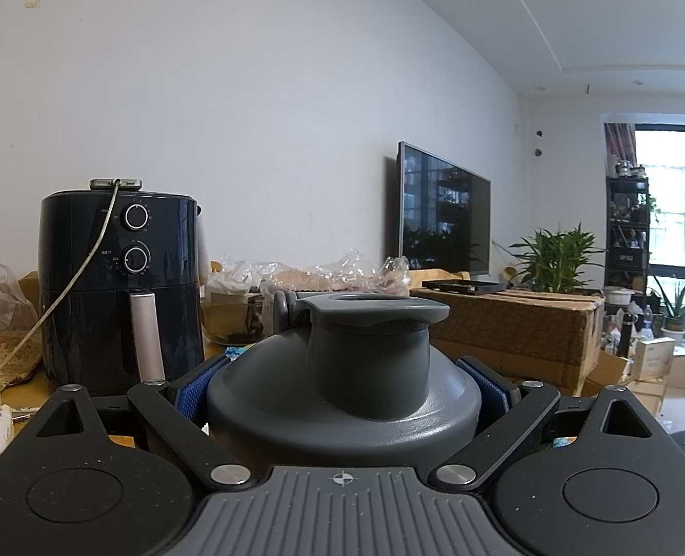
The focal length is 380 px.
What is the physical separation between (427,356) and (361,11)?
1.779 m

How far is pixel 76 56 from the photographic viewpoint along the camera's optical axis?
0.671 m

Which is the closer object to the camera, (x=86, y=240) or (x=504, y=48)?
(x=86, y=240)

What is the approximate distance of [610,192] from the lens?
8.701ft

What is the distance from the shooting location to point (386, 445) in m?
0.086

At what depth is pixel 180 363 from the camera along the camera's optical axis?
544mm

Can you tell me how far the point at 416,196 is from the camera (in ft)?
5.441

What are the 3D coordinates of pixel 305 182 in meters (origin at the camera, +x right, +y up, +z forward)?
(-0.128, 0.328, 1.289)

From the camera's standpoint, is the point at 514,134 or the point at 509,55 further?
the point at 514,134

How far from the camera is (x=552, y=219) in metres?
2.906

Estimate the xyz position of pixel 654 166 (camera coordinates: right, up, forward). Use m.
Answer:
(2.825, 0.998, 2.485)

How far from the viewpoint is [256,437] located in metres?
0.089

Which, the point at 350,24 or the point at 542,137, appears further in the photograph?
the point at 542,137

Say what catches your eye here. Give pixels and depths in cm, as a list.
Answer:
- grey container (345, 390): 8.9 cm
- black air fryer (120, 287): 45.0 cm
- TV (442, 215): 183.7 cm

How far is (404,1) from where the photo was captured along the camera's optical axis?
1.615 m

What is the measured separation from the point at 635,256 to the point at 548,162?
1.134m

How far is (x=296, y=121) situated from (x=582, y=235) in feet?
5.027

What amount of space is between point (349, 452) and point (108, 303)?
1.545ft
